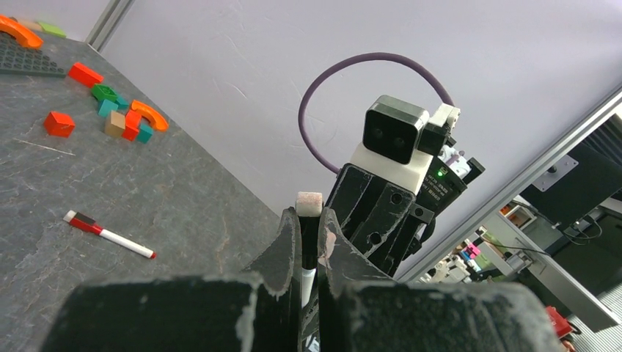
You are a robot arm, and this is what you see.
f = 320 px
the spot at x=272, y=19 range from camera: 75.4 cm
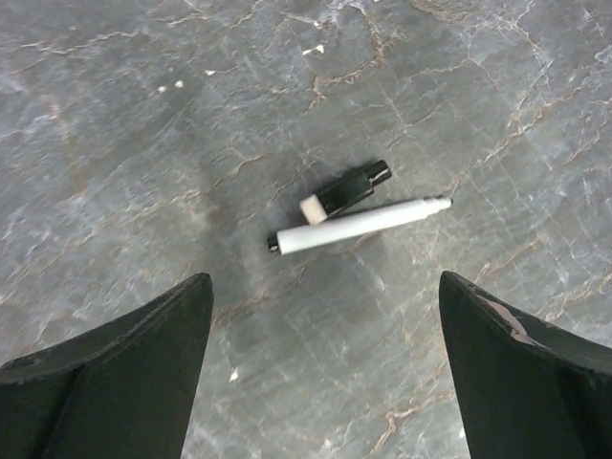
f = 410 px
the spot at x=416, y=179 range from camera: 18.4 cm
